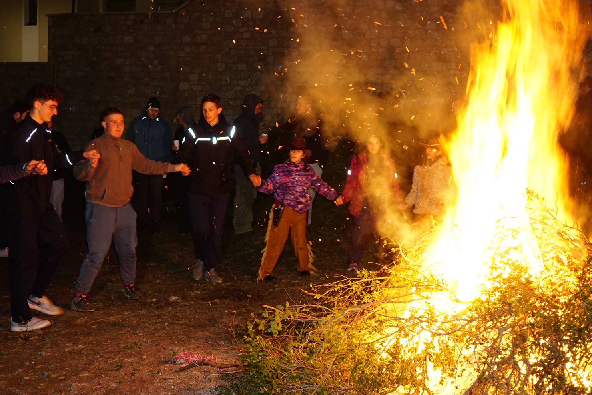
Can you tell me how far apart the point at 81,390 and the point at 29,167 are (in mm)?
2035

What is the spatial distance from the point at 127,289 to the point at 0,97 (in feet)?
55.9

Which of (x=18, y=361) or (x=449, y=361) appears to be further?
(x=18, y=361)

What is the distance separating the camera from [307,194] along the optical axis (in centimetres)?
833

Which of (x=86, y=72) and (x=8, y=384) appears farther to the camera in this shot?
(x=86, y=72)

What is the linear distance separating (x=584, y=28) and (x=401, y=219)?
1054cm

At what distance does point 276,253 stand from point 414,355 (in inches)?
169

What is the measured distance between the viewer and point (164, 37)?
62.4ft

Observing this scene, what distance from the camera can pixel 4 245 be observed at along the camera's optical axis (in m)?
8.93

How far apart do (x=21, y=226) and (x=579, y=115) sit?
7.37 metres

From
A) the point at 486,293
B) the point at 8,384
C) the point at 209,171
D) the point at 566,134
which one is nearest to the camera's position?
the point at 486,293

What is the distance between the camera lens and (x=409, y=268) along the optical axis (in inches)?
183

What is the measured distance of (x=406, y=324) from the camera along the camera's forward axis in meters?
4.46

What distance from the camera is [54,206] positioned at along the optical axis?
30.5 ft

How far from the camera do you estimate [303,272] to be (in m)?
8.58

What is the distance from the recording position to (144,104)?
19.6 metres

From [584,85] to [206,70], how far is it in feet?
37.6

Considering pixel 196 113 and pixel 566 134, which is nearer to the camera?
pixel 566 134

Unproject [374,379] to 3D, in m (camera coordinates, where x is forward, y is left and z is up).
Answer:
(4.21, -0.48, -1.12)

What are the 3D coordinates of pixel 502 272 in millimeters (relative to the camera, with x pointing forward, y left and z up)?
(4222, -1284, -467)

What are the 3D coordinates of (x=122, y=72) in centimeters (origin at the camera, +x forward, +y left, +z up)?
(1957, 498, 358)

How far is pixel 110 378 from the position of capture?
5.12 meters

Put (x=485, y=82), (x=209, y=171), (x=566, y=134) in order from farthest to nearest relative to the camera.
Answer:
(x=566, y=134), (x=209, y=171), (x=485, y=82)
